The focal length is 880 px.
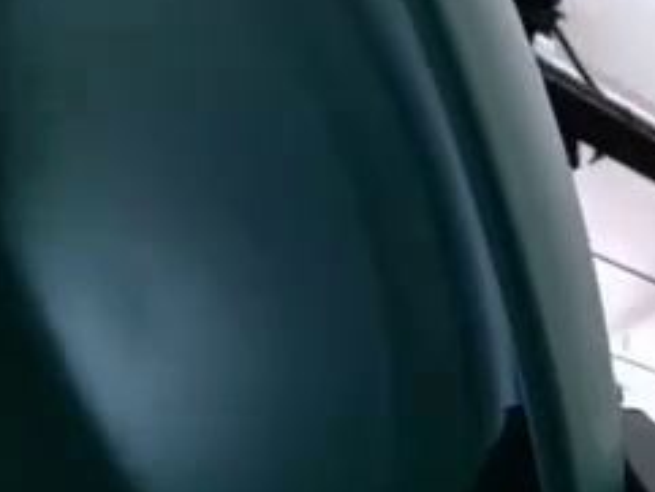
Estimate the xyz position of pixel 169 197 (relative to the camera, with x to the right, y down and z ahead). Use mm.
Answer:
(-28, -9, 175)

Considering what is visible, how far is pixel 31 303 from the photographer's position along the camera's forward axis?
21.5cm

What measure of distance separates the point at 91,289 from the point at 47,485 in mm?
47

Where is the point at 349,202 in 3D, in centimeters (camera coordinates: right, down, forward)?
(0.4, -0.7, 14.4)

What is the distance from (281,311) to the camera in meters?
0.163

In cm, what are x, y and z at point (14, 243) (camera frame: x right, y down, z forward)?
(-6.7, 0.0, 21.3)

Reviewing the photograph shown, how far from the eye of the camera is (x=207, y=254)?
0.173 m

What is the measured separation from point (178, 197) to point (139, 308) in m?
0.031

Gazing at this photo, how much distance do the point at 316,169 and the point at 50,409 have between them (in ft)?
0.339

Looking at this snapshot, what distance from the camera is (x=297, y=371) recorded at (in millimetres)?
164

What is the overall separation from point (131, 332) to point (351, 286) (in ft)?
0.217

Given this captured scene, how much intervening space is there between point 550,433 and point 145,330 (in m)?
0.129

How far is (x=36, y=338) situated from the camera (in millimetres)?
215

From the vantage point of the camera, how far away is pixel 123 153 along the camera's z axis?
181mm

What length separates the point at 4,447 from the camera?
214mm

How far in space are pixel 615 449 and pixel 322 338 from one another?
0.267 ft

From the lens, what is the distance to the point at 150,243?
0.184m

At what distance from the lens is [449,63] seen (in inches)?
3.00
